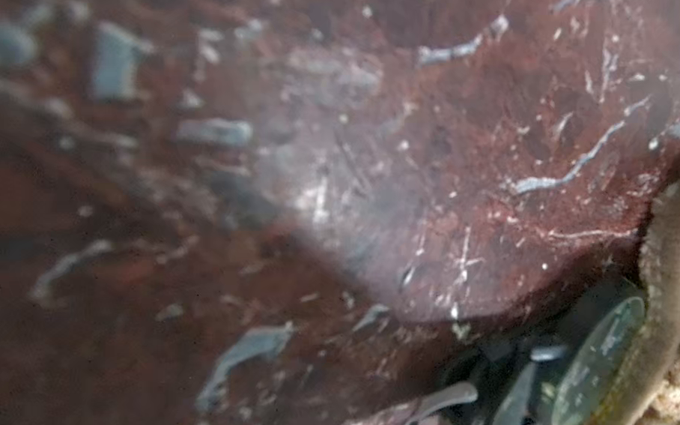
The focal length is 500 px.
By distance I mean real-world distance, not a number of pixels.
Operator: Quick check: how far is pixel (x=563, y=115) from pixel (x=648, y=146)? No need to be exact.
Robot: 0.03 m
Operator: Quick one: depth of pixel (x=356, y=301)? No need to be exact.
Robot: 0.09 m
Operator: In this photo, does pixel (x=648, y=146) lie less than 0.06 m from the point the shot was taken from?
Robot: nope
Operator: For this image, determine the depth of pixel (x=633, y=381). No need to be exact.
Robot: 0.12 m
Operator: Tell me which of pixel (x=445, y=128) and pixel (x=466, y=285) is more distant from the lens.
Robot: pixel (x=466, y=285)
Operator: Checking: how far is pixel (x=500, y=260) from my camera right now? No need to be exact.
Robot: 0.10 m
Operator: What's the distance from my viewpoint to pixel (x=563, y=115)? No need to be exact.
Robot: 0.09 m
